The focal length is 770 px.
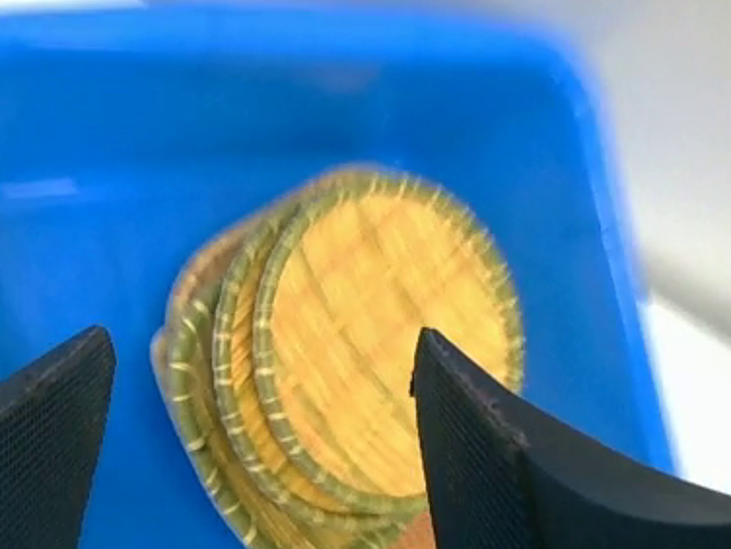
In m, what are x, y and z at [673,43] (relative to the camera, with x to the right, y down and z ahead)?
(0.166, -0.125, 0.427)

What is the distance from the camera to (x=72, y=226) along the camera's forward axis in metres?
0.409

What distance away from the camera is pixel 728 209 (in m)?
0.574

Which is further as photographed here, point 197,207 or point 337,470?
point 197,207

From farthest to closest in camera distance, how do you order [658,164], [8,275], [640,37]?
[658,164]
[640,37]
[8,275]

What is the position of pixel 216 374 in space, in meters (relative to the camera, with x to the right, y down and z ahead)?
(-0.070, 0.047, 0.354)

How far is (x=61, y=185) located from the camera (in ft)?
1.327

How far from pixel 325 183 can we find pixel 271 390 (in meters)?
0.115

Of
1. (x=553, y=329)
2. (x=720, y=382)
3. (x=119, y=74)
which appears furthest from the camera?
(x=720, y=382)

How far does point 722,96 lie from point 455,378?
0.412 m

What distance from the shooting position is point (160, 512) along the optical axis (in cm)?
41.3

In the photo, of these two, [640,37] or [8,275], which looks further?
[640,37]

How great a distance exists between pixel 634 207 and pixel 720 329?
22.7 cm

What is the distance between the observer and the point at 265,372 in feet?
1.191

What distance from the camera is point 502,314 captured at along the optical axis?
0.457 metres

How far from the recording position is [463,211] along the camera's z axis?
0.447 meters

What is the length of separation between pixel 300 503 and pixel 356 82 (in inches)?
8.39

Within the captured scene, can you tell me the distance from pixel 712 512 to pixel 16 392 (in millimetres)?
85

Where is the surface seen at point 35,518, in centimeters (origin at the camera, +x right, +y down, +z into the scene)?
(-4.6, 3.4, 10.3)

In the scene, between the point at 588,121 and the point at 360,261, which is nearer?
the point at 360,261

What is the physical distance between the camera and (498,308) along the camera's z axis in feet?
1.498

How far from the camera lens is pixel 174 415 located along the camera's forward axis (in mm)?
349

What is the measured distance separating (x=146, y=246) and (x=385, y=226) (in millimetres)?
138
